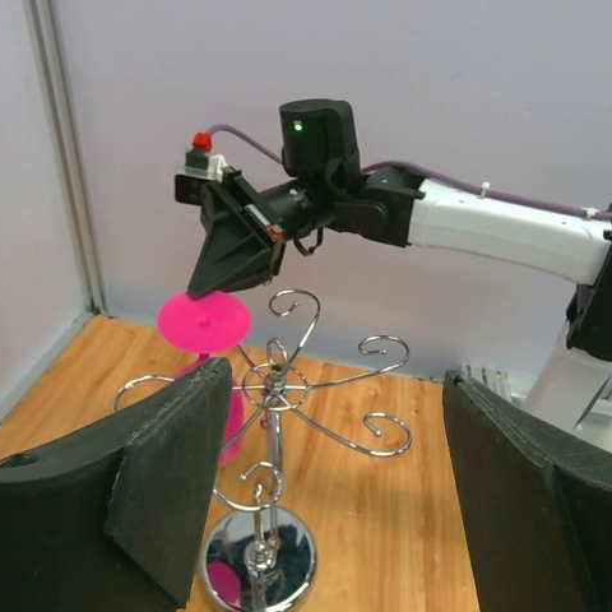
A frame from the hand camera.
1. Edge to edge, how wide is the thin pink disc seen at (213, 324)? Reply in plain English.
My estimate is 7.3 cm.
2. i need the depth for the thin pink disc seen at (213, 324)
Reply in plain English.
Approximately 40.4 cm.
